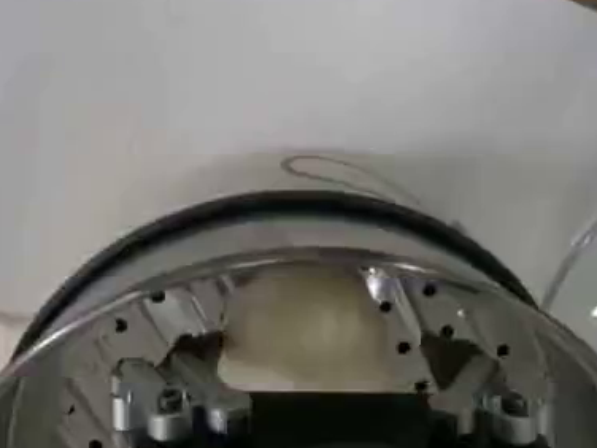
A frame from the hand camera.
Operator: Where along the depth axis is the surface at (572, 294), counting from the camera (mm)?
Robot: Approximately 451 millimeters.
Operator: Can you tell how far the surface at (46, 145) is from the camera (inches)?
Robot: About 14.1 inches from the camera.
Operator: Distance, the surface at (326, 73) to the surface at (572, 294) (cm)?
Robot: Approximately 28.5 centimeters.
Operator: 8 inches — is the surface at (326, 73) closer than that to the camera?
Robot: no
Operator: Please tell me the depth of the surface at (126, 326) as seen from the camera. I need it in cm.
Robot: Somewhere near 24.7 centimeters.
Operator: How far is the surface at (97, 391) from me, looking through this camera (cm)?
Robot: Looks like 25.5 centimeters.
